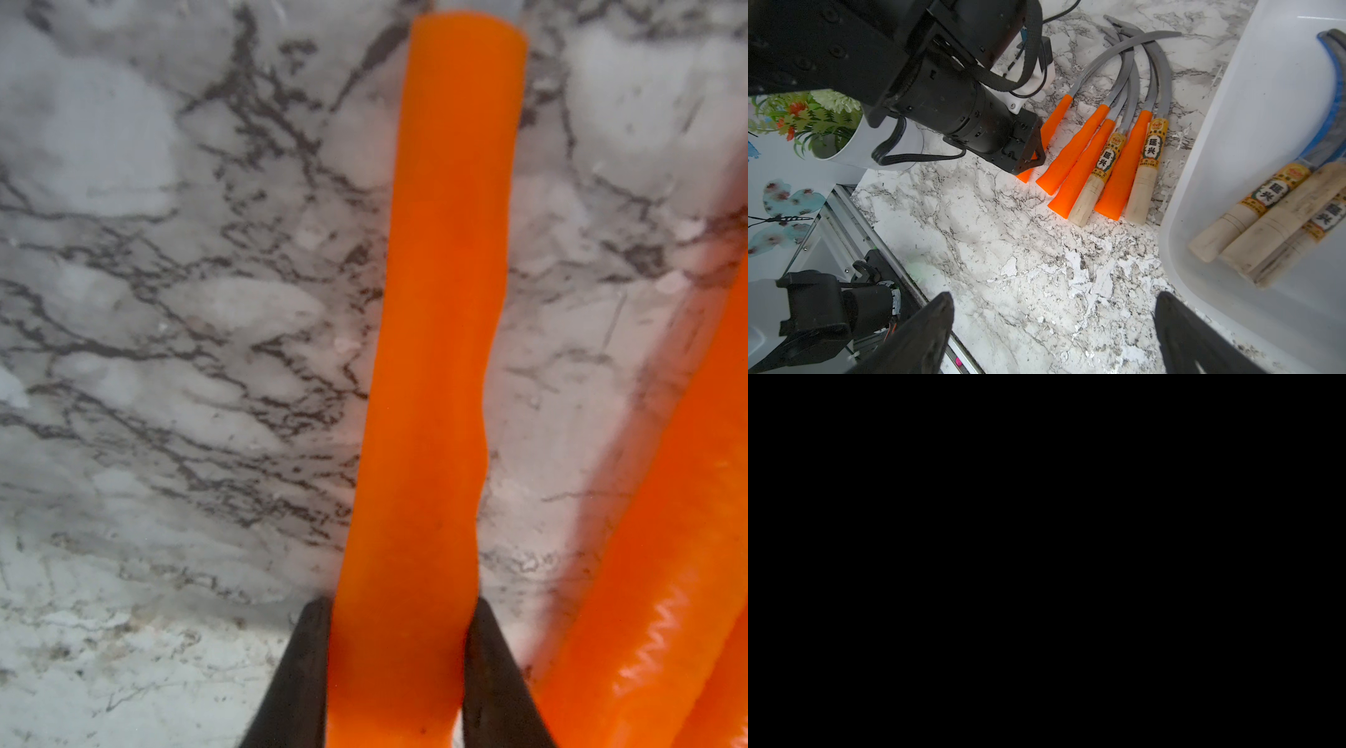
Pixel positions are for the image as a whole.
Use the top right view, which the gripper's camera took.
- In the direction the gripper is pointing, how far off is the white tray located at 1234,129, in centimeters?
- 19.2 centimeters or so.
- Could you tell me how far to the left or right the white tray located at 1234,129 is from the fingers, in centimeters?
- Close to 22.1 centimeters to the right.
